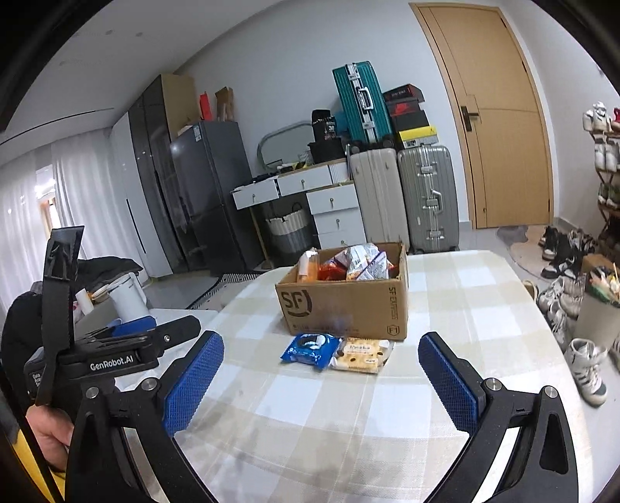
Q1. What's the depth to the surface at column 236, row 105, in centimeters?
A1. about 227.3 centimeters

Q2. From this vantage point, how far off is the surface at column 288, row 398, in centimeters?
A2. about 33.7 centimeters

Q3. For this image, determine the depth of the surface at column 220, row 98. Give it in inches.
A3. about 85.9 inches

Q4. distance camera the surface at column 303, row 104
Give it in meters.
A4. about 2.080 meters

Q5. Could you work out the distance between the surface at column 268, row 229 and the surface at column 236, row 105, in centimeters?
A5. about 167.2 centimeters

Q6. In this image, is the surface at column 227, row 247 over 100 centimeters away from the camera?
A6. yes

